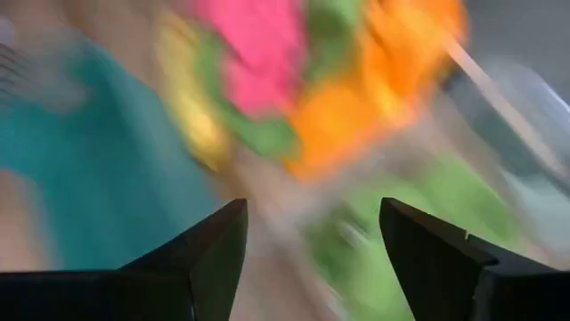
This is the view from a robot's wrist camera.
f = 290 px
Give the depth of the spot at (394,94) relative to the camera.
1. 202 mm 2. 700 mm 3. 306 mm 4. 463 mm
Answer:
3
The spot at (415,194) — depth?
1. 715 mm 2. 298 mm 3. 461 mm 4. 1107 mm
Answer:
2
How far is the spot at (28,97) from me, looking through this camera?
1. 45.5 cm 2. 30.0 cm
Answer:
2
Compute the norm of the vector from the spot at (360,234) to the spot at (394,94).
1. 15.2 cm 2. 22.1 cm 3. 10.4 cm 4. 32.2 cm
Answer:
1
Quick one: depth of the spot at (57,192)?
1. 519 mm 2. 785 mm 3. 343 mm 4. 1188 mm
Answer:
3
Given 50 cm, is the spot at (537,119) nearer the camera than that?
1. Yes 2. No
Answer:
1
